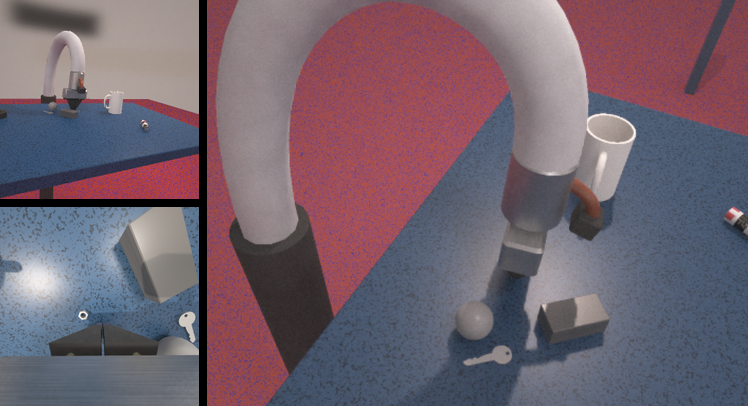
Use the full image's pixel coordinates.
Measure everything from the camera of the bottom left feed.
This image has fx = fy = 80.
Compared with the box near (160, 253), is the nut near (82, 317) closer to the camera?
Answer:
No
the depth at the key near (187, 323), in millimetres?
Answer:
107 mm
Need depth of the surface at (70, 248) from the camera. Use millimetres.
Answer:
81 mm
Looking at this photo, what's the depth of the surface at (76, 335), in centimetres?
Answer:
6.1 cm
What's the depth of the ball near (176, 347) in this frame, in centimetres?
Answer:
8.8 cm
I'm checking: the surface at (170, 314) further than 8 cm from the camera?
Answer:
Yes
